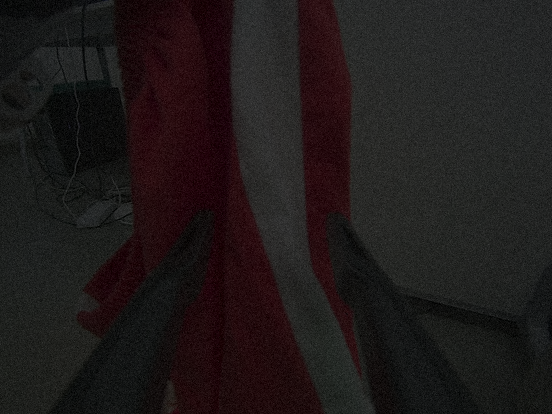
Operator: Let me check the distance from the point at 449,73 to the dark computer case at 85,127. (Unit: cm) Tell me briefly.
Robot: ~166.4 centimeters
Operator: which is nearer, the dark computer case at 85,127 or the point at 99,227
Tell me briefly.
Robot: The point at 99,227, it seems.
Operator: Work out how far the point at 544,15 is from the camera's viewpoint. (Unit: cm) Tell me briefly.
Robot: About 41.2 centimeters.
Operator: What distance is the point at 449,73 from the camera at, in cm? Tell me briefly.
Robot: 49.4 centimeters from the camera.
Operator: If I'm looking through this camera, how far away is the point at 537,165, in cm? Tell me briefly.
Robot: The camera is 49.6 centimeters from the point at 537,165.
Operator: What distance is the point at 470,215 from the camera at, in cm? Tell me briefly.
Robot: Depth: 57.7 centimeters.
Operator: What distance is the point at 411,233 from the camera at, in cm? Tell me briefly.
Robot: Depth: 64.1 centimeters.
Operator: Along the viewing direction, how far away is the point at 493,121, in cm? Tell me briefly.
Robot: That's 49.7 centimeters.
